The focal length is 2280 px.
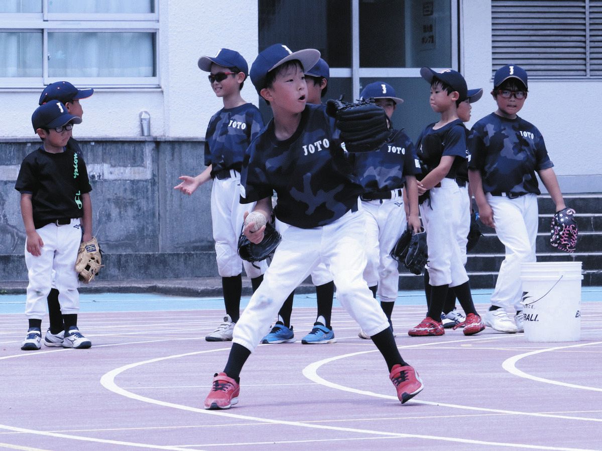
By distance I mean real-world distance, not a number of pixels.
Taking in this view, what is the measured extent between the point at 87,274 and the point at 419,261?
267 centimetres

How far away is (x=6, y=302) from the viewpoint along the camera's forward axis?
29516mm

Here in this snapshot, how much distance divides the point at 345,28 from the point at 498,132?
20214 millimetres

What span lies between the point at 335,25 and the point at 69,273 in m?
22.4

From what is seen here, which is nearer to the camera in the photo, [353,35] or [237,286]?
[237,286]

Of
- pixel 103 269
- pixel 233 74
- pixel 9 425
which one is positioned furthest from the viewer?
pixel 103 269

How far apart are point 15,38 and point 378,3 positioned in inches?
291

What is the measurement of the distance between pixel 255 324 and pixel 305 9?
2784 centimetres

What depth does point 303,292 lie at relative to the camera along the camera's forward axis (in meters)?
31.6

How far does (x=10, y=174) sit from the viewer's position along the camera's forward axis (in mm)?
34157

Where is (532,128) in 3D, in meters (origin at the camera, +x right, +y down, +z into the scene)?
(2.07, -0.87, 20.33)

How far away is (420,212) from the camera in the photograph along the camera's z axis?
1995 cm

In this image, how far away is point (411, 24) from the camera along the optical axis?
4091 cm

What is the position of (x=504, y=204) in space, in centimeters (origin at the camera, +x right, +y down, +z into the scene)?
(176, -18, 1973)

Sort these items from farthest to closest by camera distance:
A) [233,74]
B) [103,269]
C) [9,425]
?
1. [103,269]
2. [233,74]
3. [9,425]

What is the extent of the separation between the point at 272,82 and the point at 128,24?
77.7 feet

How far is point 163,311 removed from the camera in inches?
1050

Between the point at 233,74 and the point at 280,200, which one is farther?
the point at 233,74

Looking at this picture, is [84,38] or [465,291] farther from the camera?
[84,38]

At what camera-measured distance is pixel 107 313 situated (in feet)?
86.1

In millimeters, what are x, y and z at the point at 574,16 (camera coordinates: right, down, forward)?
(4836, -3698, 40281)

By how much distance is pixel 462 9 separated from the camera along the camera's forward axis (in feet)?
130

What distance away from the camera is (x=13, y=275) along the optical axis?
3353 cm
